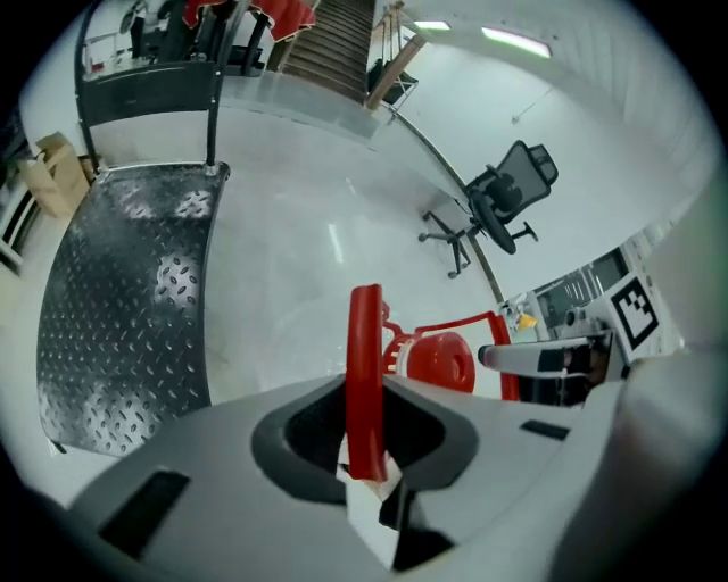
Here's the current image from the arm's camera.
Could you figure out which of the surface at column 237, row 151 and the surface at column 503, row 223 is farther away?
(A) the surface at column 237, row 151
(B) the surface at column 503, row 223
B
Out of the surface at column 480, row 257 and the surface at column 315, row 182, which is closer in?
(A) the surface at column 315, row 182
(B) the surface at column 480, row 257
A
The surface at column 213, row 263 from the surface at column 315, row 182, distance?
(A) 42 cm
(B) 72 cm
B
which is nearer, the surface at column 511, row 209 or the surface at column 213, row 263
(A) the surface at column 213, row 263
(B) the surface at column 511, row 209
A
